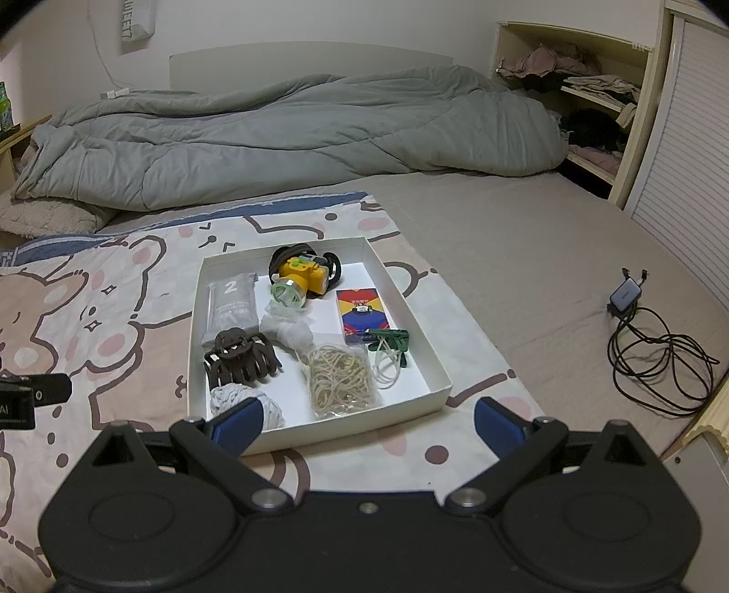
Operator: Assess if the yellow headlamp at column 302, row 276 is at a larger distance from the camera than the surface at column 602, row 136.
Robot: No
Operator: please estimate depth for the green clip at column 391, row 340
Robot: 428 millimetres.
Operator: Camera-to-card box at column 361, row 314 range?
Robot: Roughly 452 millimetres from the viewpoint.
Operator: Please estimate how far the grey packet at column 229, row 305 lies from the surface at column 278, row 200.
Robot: Somewhere around 385 millimetres.
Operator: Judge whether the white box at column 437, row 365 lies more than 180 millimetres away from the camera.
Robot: Yes
